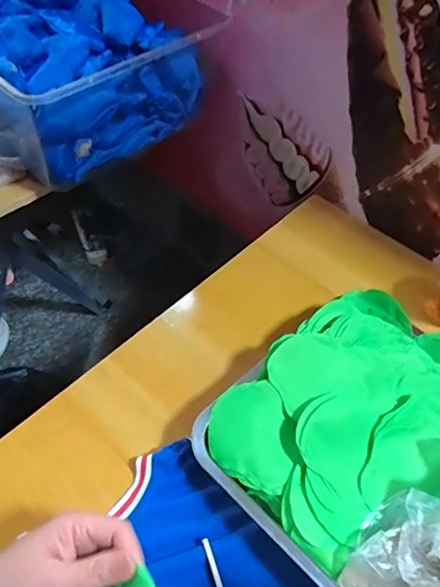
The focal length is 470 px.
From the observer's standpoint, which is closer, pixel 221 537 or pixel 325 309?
pixel 221 537

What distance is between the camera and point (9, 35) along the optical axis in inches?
23.43

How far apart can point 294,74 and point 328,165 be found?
0.123 metres

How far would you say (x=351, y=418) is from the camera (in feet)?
1.370

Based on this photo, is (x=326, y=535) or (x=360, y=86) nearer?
(x=326, y=535)

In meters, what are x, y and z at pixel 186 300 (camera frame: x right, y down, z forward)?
(-0.040, 0.009, 0.558)

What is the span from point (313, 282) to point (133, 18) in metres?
0.416

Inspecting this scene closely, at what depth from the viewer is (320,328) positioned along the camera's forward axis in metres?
0.479

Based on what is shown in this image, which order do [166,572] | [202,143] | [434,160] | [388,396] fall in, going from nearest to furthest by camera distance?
[166,572], [388,396], [434,160], [202,143]

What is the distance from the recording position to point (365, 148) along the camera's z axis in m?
0.631

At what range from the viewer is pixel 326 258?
660mm

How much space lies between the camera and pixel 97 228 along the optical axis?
1.265 m

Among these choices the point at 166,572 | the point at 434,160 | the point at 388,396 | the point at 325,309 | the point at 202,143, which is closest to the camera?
the point at 166,572

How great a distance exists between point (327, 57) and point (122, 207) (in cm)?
76.3

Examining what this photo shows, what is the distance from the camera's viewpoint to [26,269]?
4.021 ft

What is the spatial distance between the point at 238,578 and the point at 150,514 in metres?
0.090

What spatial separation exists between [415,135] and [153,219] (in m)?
0.806

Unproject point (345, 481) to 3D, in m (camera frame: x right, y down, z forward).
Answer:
(0.107, 0.162, 0.396)

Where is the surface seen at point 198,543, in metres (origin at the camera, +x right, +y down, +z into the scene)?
(-0.017, 0.209, 0.377)

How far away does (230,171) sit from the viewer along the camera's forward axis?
1.237 m

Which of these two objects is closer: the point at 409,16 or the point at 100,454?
the point at 100,454

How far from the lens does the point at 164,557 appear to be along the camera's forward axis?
372 millimetres

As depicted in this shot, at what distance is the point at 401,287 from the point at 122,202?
2.767ft
